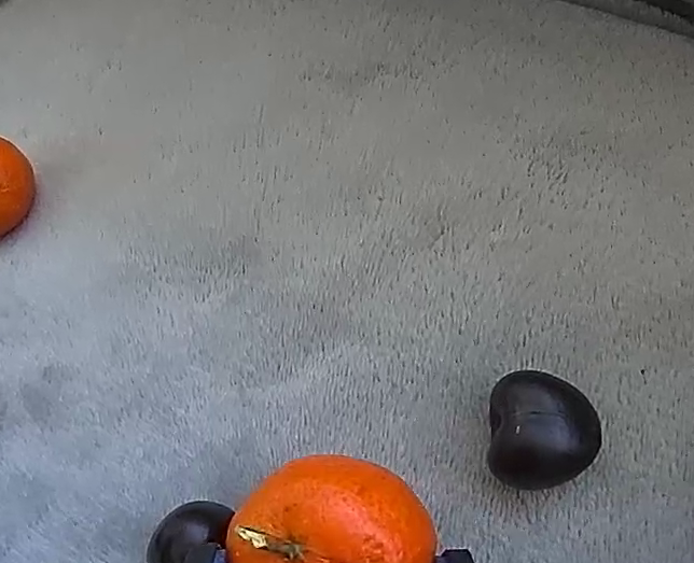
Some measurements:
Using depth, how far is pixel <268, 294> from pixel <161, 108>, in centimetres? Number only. 9.1
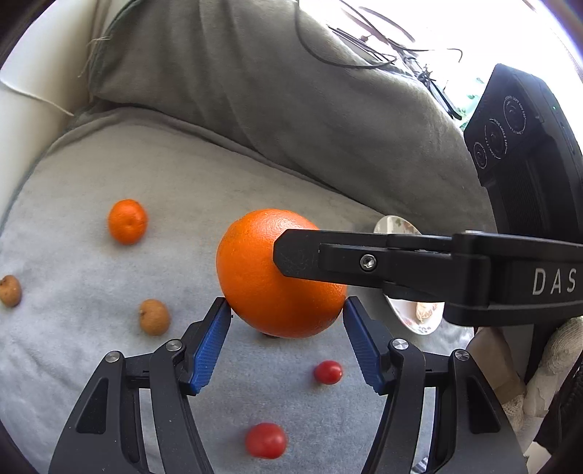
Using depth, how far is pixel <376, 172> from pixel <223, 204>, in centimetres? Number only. 20.2
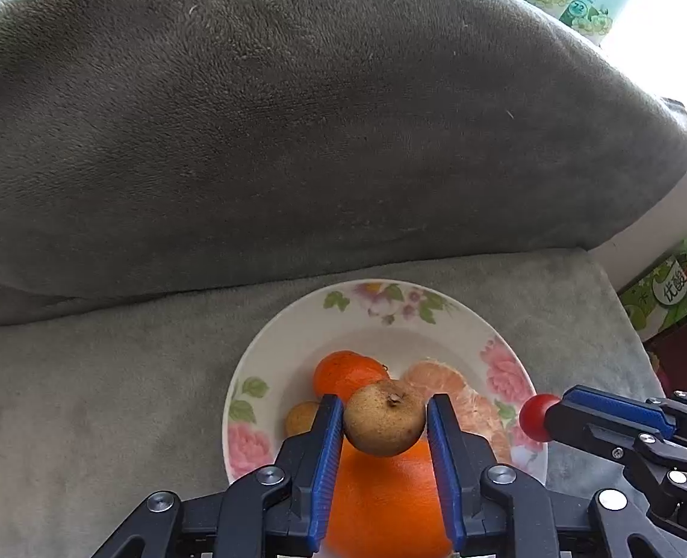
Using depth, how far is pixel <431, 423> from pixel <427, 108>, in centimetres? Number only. 13.3
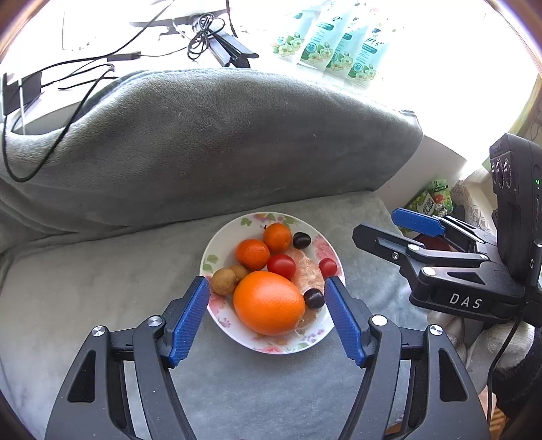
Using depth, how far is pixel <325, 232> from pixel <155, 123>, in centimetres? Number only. 28.4
